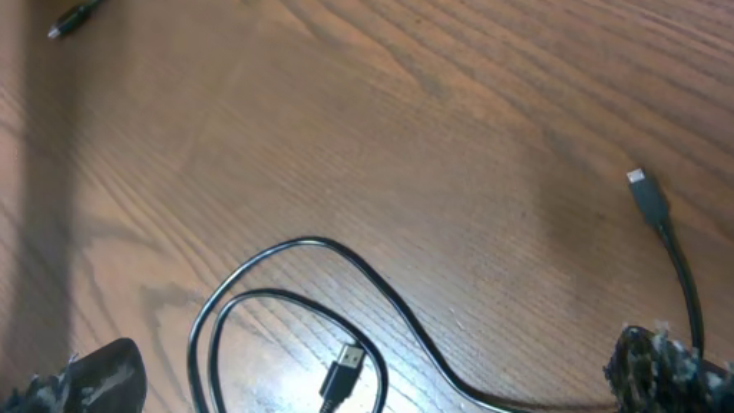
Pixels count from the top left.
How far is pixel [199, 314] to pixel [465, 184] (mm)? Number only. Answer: 192
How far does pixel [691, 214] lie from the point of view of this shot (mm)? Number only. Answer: 227
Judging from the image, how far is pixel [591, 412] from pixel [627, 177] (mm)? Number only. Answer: 120
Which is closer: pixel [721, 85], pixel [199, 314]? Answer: pixel [721, 85]
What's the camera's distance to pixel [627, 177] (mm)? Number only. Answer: 240
